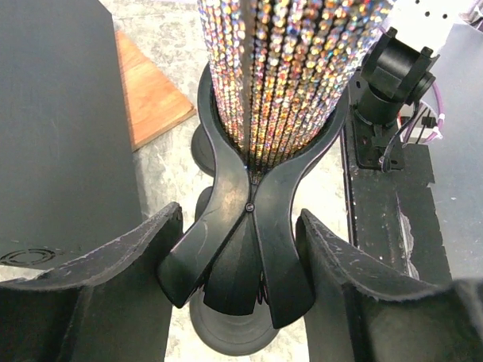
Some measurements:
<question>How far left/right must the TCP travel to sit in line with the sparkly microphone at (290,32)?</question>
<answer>Should be 1.3 cm to the right.</answer>
